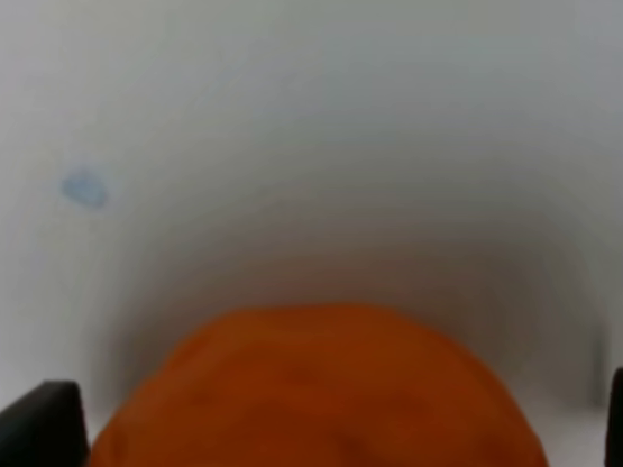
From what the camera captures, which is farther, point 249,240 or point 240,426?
point 249,240

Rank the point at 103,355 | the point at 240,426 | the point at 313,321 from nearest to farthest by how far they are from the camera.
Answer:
the point at 240,426, the point at 313,321, the point at 103,355

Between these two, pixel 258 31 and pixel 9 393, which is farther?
pixel 9 393

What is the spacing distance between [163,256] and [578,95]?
0.260 ft

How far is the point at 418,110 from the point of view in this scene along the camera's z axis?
0.118 metres

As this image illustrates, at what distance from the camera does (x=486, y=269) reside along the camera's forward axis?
12.6 cm

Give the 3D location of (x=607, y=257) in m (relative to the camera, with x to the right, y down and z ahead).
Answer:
(0.054, 0.004, 0.123)

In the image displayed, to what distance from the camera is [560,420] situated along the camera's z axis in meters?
0.132

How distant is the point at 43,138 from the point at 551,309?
98 millimetres

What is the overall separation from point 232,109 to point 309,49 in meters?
0.017

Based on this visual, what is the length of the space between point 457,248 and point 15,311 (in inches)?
3.34

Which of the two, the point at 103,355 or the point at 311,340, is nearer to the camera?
the point at 311,340

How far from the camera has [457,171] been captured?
0.120m

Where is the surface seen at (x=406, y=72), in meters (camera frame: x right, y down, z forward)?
(0.016, -0.028, 0.116)

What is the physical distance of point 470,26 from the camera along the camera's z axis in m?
0.114

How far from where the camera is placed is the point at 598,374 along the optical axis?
13.0 centimetres

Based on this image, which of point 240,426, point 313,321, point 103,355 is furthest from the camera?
point 103,355

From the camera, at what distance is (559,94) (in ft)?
0.381

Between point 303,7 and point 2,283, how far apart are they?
0.249 feet

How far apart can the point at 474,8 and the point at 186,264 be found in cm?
6.8

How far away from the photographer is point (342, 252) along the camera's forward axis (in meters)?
0.126

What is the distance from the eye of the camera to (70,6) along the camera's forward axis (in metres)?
0.116

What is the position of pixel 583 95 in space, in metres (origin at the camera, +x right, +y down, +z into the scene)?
(0.046, -0.023, 0.116)
